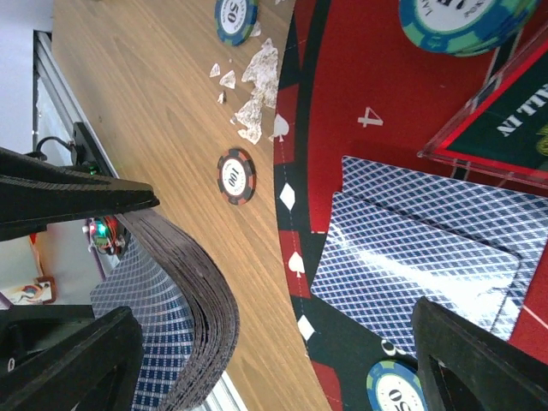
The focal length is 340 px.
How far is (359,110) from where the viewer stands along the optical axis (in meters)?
0.162

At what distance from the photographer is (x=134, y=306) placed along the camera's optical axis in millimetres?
122

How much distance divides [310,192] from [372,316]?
0.241ft

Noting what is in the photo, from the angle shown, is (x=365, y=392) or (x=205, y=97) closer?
(x=365, y=392)

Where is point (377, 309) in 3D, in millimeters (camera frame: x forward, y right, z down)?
(166, 51, 51)

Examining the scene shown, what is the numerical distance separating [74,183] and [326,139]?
0.389 ft

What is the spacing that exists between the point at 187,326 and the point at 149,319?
0.99 inches

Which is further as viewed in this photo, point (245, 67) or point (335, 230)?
point (245, 67)

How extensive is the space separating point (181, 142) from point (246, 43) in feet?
0.352

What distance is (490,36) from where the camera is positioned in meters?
0.109

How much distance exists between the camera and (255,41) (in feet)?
0.677

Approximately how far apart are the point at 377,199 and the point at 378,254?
0.027m

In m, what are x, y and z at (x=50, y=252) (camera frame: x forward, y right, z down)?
(0.699, -0.473, 0.095)

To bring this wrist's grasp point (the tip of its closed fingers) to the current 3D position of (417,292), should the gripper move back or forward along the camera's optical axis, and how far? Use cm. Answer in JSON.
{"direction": "forward", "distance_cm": 5.6}

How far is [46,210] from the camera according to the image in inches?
3.91

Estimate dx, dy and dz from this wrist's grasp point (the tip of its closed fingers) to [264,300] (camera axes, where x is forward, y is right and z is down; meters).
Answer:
(0.145, -0.009, 0.035)

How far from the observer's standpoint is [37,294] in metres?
0.703

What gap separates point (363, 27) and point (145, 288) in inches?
5.77

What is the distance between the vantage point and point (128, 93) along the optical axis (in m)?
0.343

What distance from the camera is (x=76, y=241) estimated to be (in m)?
0.547

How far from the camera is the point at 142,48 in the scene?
0.307m

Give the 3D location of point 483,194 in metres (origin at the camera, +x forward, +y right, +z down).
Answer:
(0.124, 0.078, -0.004)

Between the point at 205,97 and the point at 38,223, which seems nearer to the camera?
the point at 38,223

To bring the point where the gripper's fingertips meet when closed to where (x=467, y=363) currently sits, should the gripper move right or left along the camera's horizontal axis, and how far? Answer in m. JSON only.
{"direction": "right", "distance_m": 0.039}

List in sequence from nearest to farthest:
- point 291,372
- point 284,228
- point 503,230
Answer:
point 503,230
point 284,228
point 291,372

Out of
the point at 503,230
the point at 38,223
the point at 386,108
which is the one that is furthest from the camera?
the point at 386,108

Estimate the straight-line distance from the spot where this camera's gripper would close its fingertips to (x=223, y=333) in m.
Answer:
0.016
